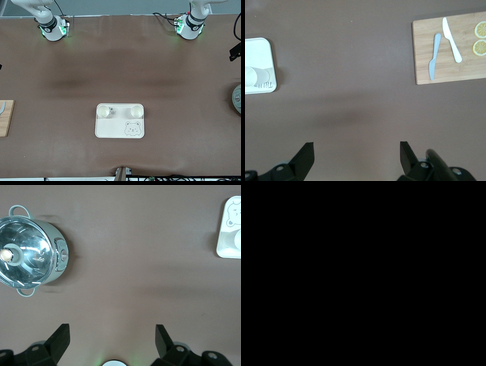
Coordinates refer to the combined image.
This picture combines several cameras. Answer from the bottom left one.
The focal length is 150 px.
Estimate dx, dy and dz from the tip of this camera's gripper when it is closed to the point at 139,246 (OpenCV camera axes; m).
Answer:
(0.083, -0.183, 0.423)

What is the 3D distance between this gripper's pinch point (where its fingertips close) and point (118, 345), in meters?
0.582

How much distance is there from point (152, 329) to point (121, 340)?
156 mm

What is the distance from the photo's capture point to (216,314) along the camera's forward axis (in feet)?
2.052

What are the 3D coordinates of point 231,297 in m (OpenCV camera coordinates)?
(0.462, 0.084, 0.607)

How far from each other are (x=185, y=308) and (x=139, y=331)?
225mm

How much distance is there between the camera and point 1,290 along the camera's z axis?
2.174 feet

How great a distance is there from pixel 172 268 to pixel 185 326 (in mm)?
270

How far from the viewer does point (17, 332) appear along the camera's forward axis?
0.702 meters

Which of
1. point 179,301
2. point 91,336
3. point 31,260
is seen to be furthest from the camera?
point 91,336

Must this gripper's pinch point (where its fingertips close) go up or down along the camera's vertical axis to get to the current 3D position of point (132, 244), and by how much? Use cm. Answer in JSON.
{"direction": "up", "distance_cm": 19.3}

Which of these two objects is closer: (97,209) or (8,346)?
(97,209)

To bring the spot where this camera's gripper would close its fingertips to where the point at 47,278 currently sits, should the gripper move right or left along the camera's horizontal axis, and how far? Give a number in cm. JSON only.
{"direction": "left", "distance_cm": 24.9}

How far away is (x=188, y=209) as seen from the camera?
0.548 metres

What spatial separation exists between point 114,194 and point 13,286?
1.631 ft

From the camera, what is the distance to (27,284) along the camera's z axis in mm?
519

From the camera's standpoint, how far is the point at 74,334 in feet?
2.252

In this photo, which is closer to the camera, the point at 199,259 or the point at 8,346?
the point at 199,259

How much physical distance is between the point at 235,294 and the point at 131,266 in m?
0.453

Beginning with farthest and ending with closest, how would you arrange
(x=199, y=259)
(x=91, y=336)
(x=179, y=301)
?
1. (x=91, y=336)
2. (x=179, y=301)
3. (x=199, y=259)

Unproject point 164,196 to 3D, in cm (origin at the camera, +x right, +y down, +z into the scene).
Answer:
(16.0, -30.2, 54.4)

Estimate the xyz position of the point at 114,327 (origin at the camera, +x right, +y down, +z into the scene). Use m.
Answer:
(-0.034, 0.233, 0.667)

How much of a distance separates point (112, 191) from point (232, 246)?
480 millimetres

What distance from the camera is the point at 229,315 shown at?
0.623 metres

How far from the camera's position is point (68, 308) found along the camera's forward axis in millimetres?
661

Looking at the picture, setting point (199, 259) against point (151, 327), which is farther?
point (151, 327)

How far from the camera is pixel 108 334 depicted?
0.676 m
